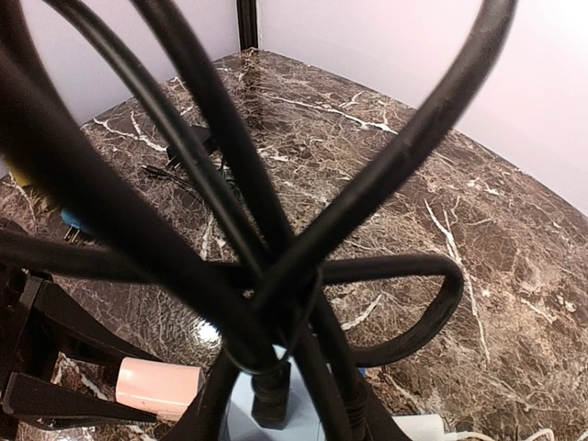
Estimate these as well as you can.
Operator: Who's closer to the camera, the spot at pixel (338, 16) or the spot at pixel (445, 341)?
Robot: The spot at pixel (445, 341).
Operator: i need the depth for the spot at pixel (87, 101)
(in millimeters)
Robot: 436 millimeters.
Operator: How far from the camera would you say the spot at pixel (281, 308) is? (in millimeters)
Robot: 60 millimeters.
